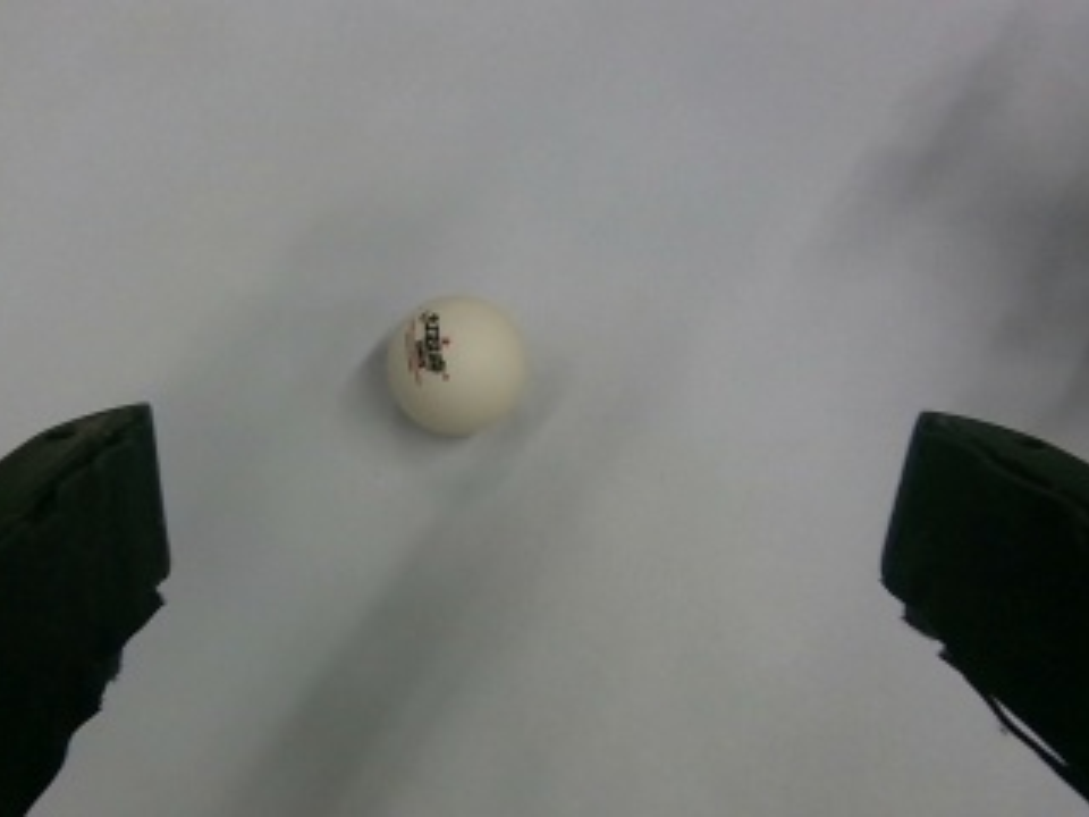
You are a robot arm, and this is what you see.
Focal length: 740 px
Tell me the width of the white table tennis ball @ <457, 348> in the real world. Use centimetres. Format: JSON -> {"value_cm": 3.8}
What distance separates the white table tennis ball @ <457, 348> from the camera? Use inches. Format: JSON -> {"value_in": 7.8}
